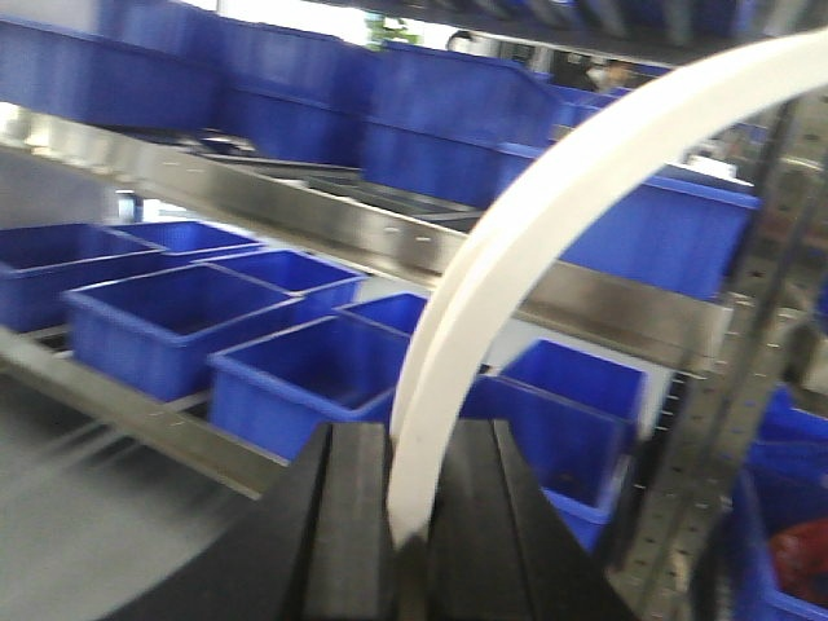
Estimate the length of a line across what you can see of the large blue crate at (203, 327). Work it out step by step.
Real span: about 57.1 cm
Edge pixels: (75, 354), (303, 307)
Span in pixels = sqrt((303 - 75)^2 + (354 - 307)^2) = 233 px
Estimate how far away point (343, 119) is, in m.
1.678
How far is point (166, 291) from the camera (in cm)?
184.2
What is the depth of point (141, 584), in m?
1.425
